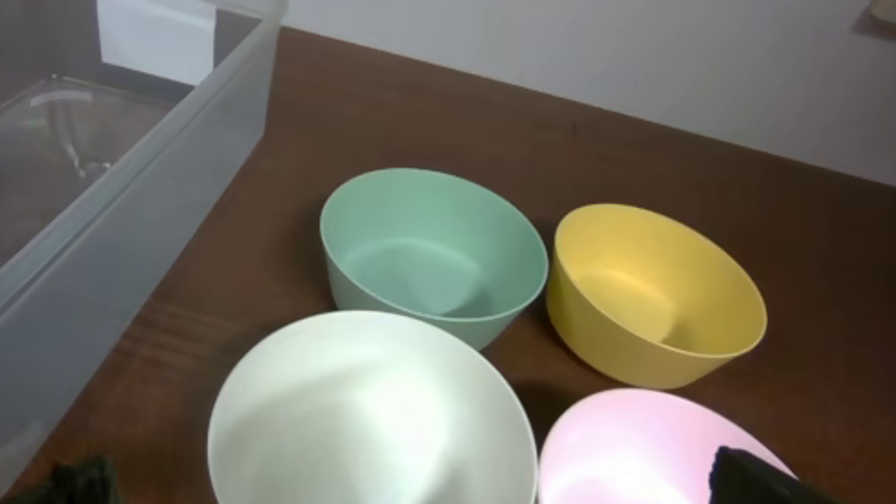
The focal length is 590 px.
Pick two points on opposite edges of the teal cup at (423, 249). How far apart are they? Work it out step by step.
Actual size ≈ 12.1 cm
Edges: (321, 220), (542, 284)
Size in pixels = √((542 - 321)² + (284 - 220)²) = 230 px
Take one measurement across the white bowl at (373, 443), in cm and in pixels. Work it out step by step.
Actual size ≈ 12.0 cm
Edges: (208, 454), (535, 454)
Size in pixels = 535 - 208 = 327 px
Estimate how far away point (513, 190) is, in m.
0.45
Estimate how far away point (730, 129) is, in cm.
58.5
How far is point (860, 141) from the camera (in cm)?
57.2
